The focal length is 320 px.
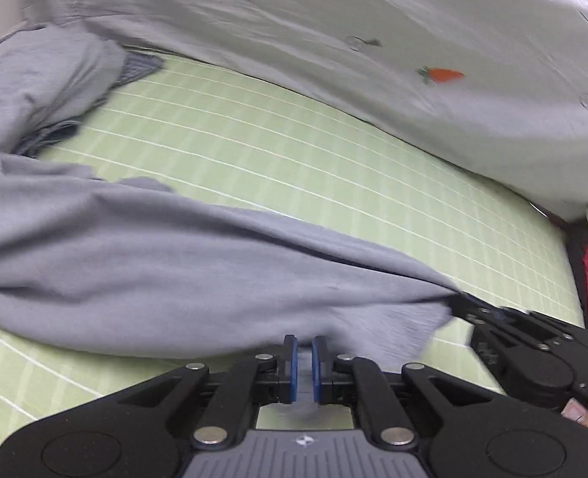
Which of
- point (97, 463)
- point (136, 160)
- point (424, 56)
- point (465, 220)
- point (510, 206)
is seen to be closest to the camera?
point (97, 463)

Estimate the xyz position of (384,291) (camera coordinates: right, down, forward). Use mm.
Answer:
(60, 34, 201)

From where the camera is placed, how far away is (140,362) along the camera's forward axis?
0.700 feet

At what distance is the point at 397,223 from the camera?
1.305 ft

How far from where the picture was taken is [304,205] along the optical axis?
0.366 metres

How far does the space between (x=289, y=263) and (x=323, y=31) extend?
41.3 cm

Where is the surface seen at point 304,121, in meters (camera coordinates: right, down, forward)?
(0.016, -0.184, 0.468)

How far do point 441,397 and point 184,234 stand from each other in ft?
0.579

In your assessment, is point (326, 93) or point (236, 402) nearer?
point (236, 402)

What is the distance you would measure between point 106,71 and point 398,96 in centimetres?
46.2

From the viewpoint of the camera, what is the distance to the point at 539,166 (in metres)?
0.450

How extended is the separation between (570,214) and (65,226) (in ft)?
2.983

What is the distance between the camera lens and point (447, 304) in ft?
0.671

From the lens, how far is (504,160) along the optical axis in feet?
1.563

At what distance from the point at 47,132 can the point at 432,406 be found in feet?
1.474

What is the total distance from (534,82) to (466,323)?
396mm

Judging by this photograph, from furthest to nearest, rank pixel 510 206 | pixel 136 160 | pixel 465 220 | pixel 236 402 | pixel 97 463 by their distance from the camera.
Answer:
pixel 510 206, pixel 465 220, pixel 136 160, pixel 236 402, pixel 97 463

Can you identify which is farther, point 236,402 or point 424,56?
point 424,56

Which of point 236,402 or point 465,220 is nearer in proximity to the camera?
point 236,402

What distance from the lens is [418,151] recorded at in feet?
1.734

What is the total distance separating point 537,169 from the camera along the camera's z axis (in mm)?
459

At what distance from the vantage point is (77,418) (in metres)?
0.052

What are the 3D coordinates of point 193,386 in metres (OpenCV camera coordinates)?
(-0.028, 0.040, 0.077)
